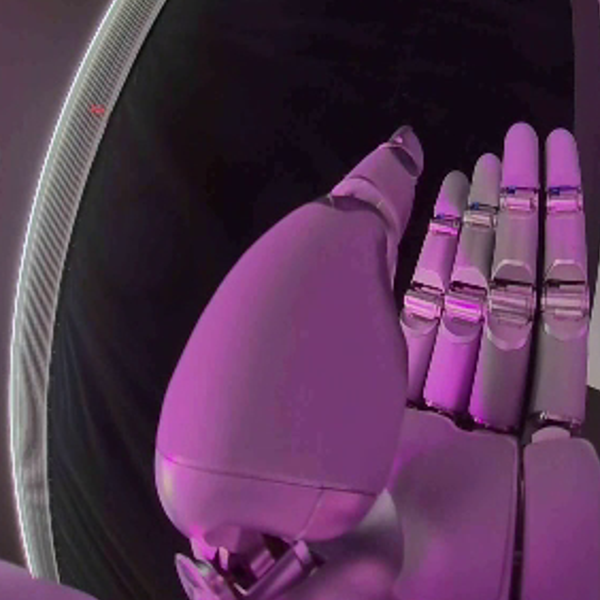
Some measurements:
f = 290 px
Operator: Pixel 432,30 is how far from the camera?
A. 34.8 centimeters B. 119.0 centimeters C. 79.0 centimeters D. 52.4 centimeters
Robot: D.
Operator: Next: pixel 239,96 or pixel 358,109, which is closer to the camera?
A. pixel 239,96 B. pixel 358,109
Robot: B.
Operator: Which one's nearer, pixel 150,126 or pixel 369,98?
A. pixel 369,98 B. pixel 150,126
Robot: A.
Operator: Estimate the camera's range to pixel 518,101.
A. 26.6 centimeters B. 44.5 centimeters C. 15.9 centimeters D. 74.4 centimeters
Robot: B.
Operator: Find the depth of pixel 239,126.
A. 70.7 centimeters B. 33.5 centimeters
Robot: A.
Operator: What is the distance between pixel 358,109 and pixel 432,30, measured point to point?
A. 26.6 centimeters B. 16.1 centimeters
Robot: A.
